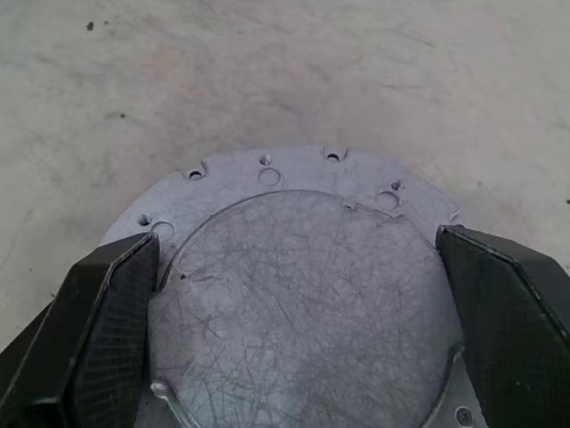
The camera is separated from the spot at pixel (91, 54) by 159 millimeters.
The 3D distance between the spot at pixel (272, 407) and the spot at pixel (91, 54) comes to 131 millimeters.
Looking through the camera, the spot at pixel (455, 167) is about 152 millimeters away.
The distance from the camera to the spot at pixel (272, 407) is 85 millimeters.
The z-distance from the camera to the spot at pixel (286, 106) is 157 millimeters.
The direct distance between the spot at pixel (455, 167) and the spot at pixel (38, 193) works out to 122 millimeters.
The spot at pixel (38, 193) has a depth from the camera of 129 millimeters.
The camera is separated from the spot at pixel (20, 113) by 143 millimeters.
